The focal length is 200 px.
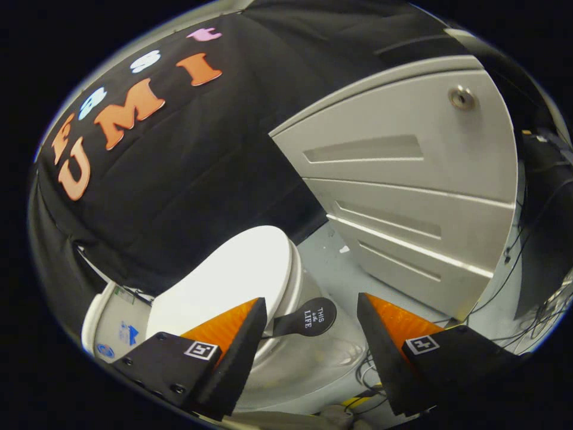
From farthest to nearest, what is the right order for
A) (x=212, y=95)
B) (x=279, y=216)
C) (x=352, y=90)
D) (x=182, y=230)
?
1. (x=279, y=216)
2. (x=182, y=230)
3. (x=212, y=95)
4. (x=352, y=90)

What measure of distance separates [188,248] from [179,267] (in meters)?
0.181

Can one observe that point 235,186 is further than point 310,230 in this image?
No

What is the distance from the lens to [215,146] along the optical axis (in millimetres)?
894

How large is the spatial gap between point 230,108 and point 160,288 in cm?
136.1

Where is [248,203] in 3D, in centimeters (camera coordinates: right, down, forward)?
(-21.5, -7.5, 107.4)

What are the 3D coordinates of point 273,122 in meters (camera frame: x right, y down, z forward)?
(-0.086, -0.569, 0.939)

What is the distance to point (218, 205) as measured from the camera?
1.019 metres

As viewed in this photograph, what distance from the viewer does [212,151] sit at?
35.42 inches

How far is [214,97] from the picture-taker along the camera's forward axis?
2.581 feet

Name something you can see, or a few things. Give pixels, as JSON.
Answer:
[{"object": "pale floor", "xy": [335, 269]}, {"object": "grey cabinet", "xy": [418, 197]}, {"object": "round metal lock", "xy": [462, 97]}]

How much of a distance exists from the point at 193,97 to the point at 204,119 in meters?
0.175

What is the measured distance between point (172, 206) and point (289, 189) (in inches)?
26.43

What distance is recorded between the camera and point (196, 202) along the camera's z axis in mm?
968

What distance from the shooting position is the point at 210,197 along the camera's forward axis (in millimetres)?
986

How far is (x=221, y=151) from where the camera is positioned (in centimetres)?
91.4

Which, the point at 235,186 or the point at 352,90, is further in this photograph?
the point at 235,186

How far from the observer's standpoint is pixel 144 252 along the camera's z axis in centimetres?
95.3
